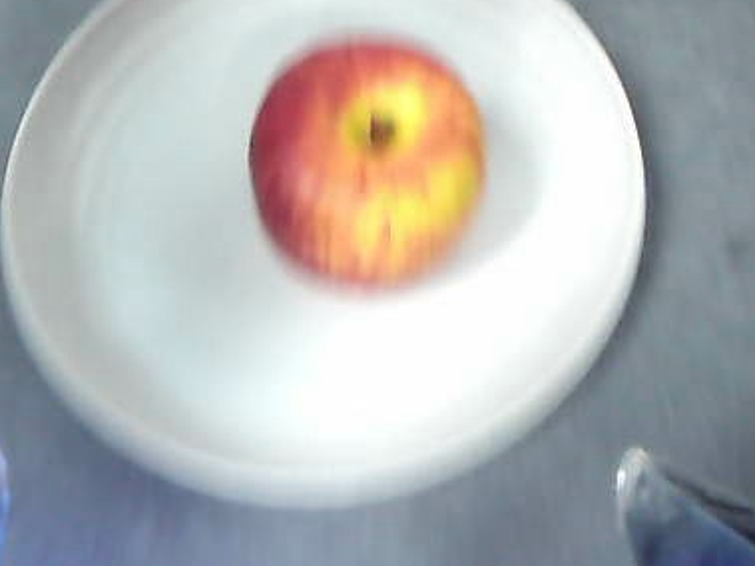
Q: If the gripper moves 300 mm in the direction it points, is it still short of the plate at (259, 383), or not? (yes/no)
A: no
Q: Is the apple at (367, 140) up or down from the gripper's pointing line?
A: up
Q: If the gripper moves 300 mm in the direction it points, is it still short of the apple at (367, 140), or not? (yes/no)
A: no
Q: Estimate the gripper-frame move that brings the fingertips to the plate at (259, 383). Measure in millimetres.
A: left by 19; down by 57; forward by 145
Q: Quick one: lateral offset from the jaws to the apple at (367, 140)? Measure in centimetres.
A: right by 1.3
